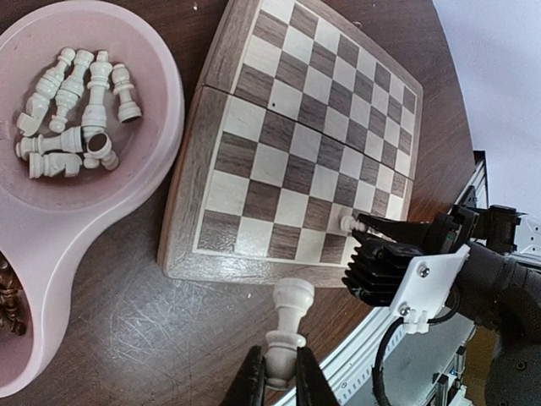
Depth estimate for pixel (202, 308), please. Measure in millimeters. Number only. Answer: 236
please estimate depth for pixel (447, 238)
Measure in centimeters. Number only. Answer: 17.6
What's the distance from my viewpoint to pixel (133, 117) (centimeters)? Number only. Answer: 17.0
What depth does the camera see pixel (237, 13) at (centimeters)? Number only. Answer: 19.4
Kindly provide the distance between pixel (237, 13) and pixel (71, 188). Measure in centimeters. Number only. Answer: 18.3
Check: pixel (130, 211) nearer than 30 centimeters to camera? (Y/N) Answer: Y
